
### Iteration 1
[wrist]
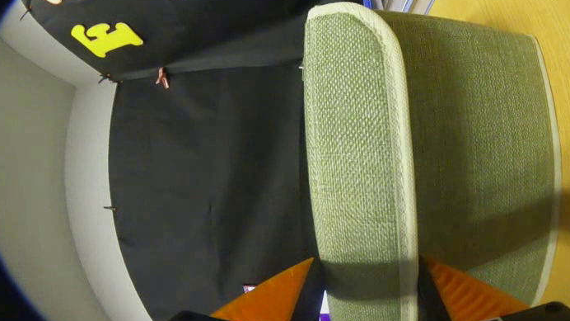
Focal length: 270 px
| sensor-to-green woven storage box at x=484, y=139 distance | 123 mm |

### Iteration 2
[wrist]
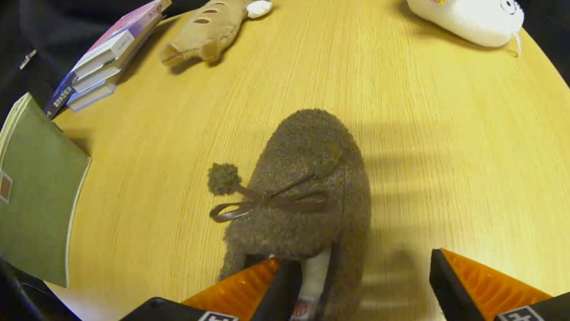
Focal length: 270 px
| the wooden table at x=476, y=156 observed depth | 199 mm |
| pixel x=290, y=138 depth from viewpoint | 184 mm |
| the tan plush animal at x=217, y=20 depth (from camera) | 367 mm |
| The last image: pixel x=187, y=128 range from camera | 328 mm |
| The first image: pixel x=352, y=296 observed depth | 121 mm |

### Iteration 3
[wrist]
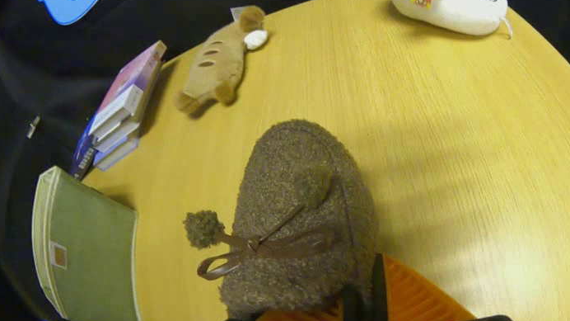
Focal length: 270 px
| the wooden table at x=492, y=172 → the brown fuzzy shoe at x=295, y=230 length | 202 mm |

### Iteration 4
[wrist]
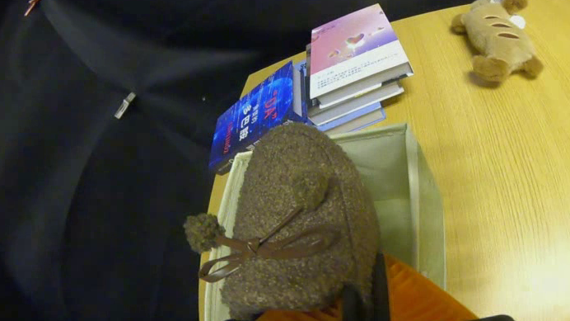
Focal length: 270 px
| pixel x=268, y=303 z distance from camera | 97 mm |
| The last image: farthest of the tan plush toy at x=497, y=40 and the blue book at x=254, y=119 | The blue book |
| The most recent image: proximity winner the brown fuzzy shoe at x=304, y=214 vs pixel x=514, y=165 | The brown fuzzy shoe at x=304, y=214 |
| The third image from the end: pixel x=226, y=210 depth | 250 mm |
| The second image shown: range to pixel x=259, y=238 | 146 mm |
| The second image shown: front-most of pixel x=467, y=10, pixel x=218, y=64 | Pixel x=467, y=10 |
